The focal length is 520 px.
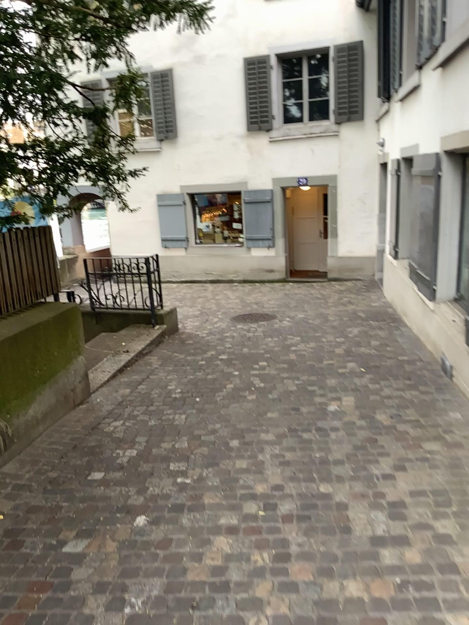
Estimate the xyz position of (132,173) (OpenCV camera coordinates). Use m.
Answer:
(-0.83, -1.08, 4.23)

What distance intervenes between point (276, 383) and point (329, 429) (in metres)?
1.21

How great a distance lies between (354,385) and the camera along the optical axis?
453 cm

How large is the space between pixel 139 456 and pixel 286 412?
1.22m

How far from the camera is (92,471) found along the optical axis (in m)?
3.39

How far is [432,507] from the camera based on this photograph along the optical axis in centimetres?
266

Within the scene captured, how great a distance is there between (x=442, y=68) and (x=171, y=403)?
3.64 m

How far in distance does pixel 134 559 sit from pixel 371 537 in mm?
1131

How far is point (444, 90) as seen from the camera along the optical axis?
435 centimetres

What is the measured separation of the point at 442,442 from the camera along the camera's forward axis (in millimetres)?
3385

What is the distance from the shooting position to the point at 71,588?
7.54 ft

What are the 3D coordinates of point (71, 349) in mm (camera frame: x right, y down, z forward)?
(-1420, 380, 4535)

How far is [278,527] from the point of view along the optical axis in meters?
2.61

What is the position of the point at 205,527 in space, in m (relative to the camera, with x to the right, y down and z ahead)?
(-0.14, 1.14, 2.66)

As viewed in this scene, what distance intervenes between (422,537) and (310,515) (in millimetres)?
554

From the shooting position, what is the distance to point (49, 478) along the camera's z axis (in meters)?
3.33

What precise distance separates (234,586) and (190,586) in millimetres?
193

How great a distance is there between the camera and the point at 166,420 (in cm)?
418
